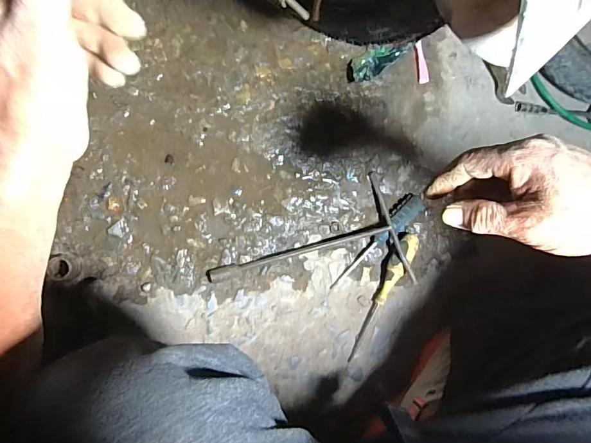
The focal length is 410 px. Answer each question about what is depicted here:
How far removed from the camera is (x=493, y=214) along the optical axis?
0.297m

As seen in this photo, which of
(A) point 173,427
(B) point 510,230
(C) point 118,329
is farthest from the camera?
(C) point 118,329

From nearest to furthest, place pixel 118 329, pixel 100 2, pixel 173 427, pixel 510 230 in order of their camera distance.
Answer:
1. pixel 173 427
2. pixel 100 2
3. pixel 510 230
4. pixel 118 329

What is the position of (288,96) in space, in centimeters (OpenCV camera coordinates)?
(-1.1, -18.7, 61.8)

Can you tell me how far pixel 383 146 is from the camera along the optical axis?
2.132 feet

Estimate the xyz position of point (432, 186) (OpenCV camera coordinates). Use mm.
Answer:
(114, -29, 343)

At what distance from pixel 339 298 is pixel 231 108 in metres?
0.334

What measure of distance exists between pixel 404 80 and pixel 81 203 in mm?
515

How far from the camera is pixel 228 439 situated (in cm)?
24.6

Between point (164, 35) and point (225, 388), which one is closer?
point (225, 388)

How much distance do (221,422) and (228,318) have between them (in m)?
0.373

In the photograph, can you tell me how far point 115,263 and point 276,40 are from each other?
402 millimetres

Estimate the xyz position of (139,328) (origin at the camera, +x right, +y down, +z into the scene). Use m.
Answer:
(-0.224, 0.154, 0.593)

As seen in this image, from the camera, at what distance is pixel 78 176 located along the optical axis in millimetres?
572

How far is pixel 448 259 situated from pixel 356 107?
0.943 ft

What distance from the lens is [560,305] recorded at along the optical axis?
48.1cm

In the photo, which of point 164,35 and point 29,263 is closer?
point 29,263

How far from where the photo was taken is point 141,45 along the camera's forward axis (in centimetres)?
58.3

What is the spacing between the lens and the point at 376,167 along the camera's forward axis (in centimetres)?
64.9

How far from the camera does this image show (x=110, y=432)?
0.201m

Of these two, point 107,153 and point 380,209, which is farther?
point 380,209

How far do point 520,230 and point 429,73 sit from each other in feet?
1.459

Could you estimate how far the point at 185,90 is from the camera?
0.595 metres
